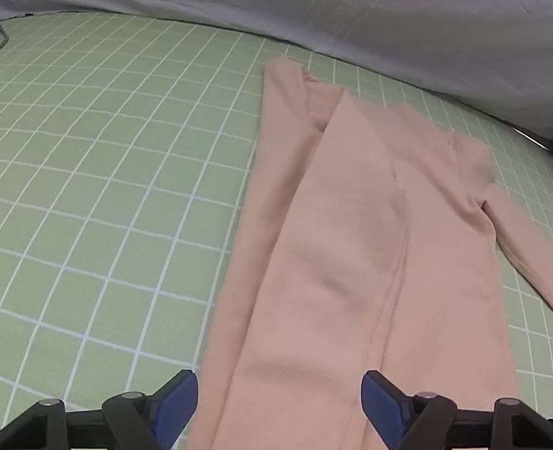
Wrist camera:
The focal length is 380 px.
In terms of distance to the camera, which is greater: the point at (199, 198) or the point at (4, 315)?
=> The point at (199, 198).
is the point at (148, 221) behind the point at (442, 386) depth-wise
Reply YES or NO.
=> YES.
Does the camera see the point at (230, 208) from a shorter distance than the point at (538, 175)? Reply YES or NO.
=> YES.
I want to know how far the point at (84, 40) is from the camera. Answer in m. No need to be exact.
=> Around 0.48 m.
